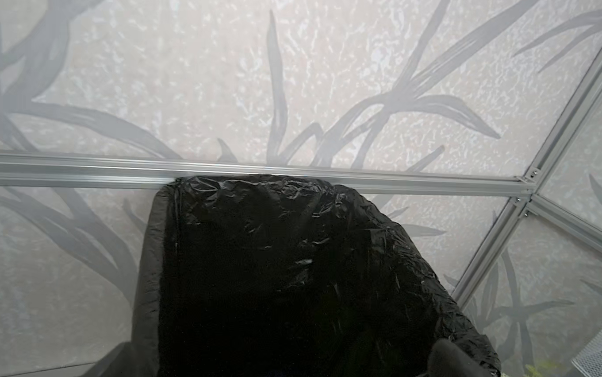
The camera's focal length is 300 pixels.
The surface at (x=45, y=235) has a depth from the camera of 404 mm.
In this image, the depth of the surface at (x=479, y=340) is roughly 276 mm.
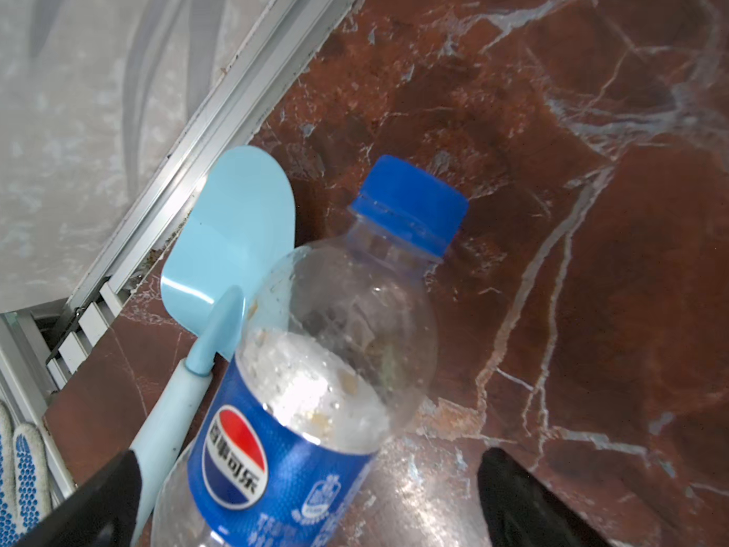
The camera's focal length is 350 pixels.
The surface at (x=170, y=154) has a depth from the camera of 222 mm.
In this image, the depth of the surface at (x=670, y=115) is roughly 122 mm.
